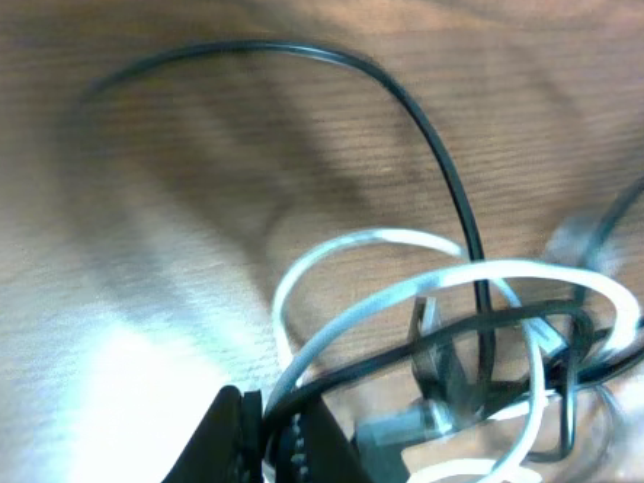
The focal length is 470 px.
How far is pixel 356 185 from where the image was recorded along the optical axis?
189 millimetres

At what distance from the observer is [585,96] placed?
0.227m

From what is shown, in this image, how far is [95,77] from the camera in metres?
0.150

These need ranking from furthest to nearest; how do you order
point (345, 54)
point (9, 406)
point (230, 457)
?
point (345, 54)
point (9, 406)
point (230, 457)

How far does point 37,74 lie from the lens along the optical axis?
0.143 m

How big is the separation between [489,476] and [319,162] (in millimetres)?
165

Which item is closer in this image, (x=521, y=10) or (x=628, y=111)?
(x=521, y=10)

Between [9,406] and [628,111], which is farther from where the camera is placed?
[628,111]

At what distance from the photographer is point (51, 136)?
0.147 m

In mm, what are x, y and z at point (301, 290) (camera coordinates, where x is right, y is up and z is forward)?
(-8, -19, 185)

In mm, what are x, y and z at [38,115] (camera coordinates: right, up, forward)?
(-92, 41, 144)

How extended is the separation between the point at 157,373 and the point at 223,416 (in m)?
0.103

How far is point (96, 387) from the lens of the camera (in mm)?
160

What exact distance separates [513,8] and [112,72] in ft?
0.542

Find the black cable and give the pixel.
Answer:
(439, 157)

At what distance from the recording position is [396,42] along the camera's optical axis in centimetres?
18.9

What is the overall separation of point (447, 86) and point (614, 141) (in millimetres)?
94

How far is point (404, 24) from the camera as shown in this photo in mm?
190
